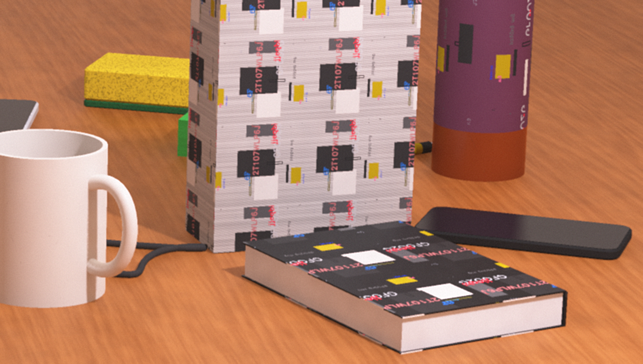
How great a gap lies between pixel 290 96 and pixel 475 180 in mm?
287

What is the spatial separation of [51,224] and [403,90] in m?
0.309

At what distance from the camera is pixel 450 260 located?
1.862 metres

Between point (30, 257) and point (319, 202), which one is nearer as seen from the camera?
point (30, 257)

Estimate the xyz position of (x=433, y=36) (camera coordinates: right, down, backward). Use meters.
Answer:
(0.113, -0.147, -2.748)

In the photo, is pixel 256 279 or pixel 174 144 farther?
pixel 174 144

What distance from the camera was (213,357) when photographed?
1717 mm

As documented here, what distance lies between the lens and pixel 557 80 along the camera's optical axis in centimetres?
256.2

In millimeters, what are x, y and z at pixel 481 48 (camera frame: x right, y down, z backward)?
(126, -106, -2151)

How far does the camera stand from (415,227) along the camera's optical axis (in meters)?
1.941

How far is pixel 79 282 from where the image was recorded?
1812mm

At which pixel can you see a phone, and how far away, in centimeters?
[527,233], 200.1 centimeters

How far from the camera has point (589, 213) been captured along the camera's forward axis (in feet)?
6.871

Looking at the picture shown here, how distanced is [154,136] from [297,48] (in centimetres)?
38.2

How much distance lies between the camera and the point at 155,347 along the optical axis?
173.2cm

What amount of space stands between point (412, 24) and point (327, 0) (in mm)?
69

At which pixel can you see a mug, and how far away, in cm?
(58, 218), 179.3 cm

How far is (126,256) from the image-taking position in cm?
179.4

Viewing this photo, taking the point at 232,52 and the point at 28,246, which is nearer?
the point at 28,246
